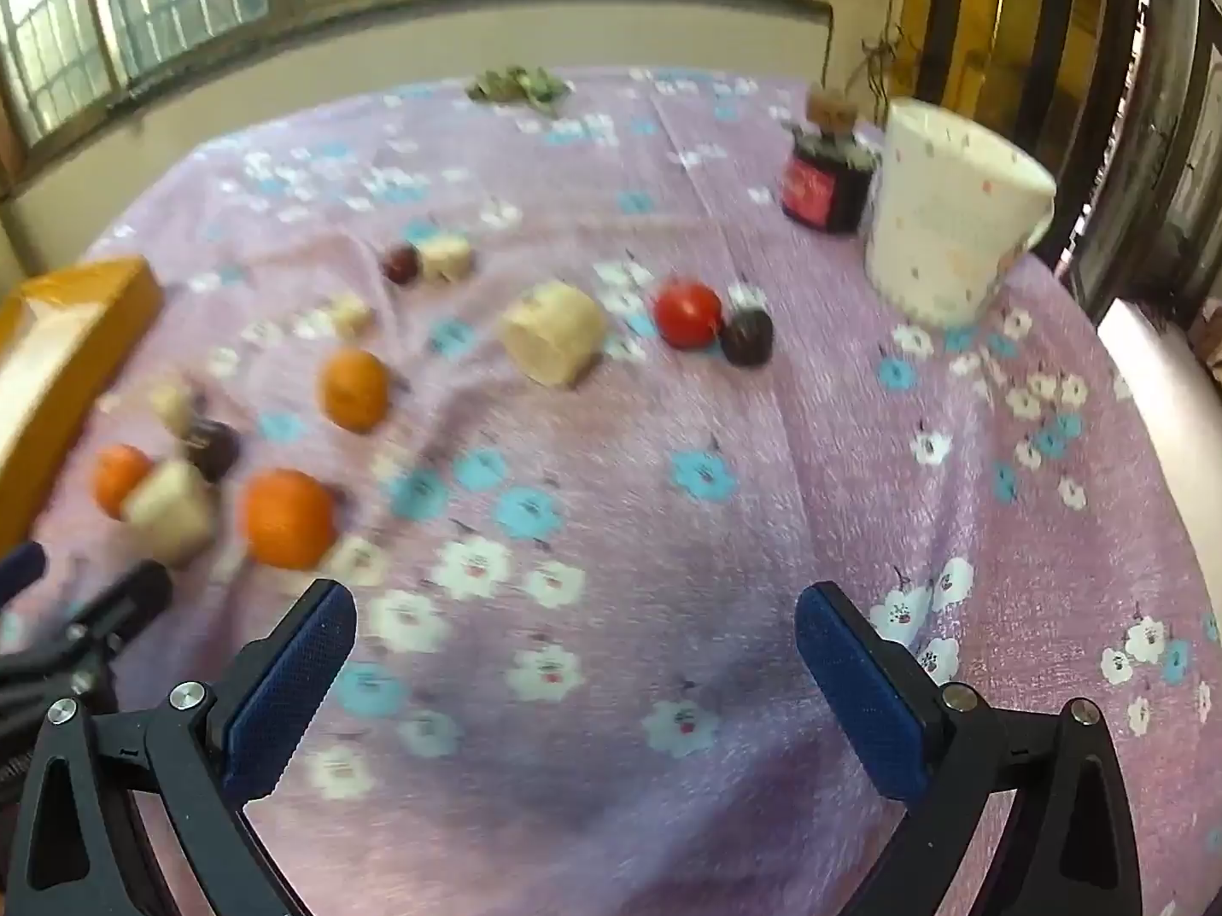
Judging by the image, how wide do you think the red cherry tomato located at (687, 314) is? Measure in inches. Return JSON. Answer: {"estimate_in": 1.2}
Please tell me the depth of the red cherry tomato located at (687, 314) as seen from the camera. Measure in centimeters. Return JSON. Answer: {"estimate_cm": 20.9}
